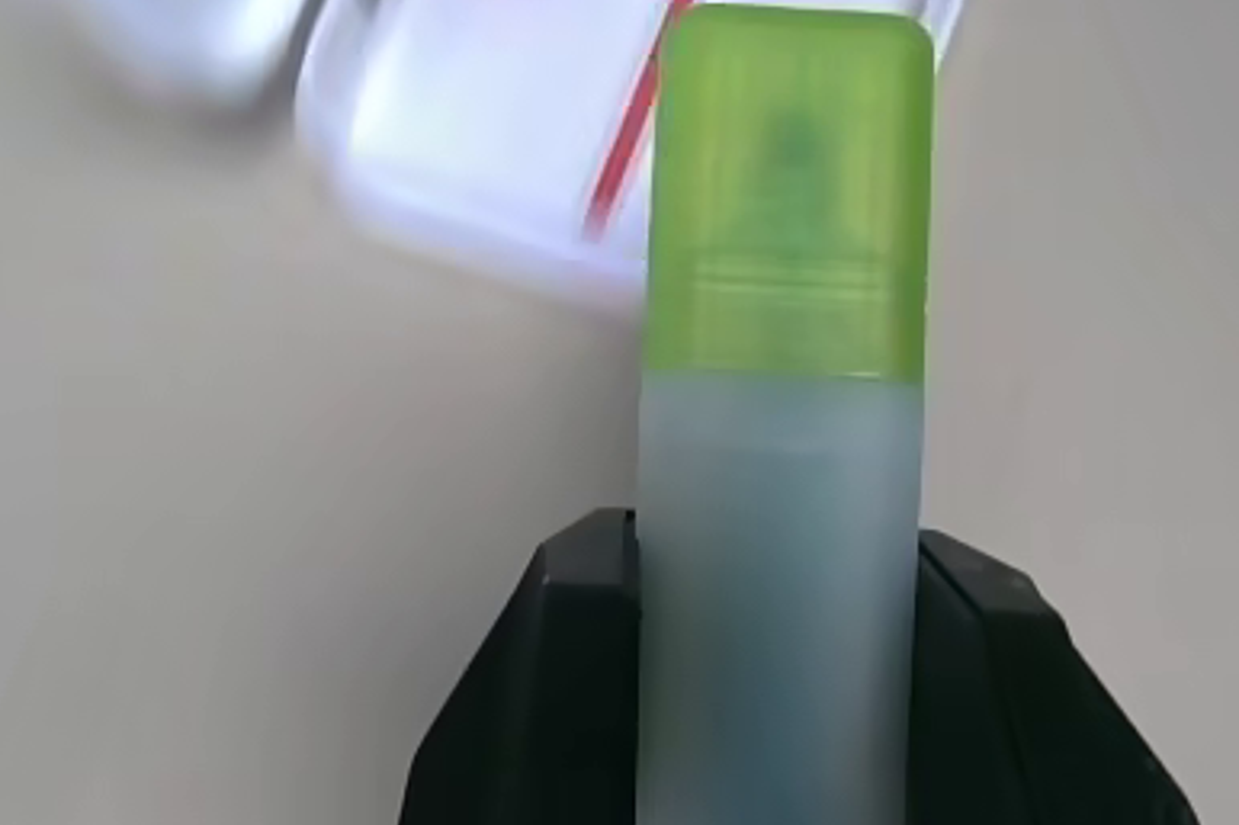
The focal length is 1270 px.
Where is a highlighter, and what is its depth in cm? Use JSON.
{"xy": [788, 550], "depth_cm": 10.7}
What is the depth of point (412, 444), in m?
0.18
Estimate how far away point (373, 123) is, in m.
0.19
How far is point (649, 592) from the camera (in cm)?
11.0
